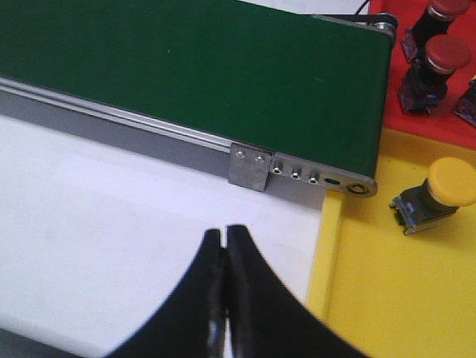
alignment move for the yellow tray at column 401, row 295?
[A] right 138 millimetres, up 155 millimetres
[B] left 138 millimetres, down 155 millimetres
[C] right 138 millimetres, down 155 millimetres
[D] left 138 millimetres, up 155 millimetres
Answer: [C]
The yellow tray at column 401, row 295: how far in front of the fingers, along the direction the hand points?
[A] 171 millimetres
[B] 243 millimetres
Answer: [A]
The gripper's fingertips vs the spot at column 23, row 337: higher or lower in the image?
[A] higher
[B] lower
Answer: [A]
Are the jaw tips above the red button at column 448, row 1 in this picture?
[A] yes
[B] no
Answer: [B]
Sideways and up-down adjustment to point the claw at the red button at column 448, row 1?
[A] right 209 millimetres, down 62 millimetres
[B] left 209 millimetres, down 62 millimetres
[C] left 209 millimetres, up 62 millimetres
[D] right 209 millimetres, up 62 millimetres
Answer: [D]
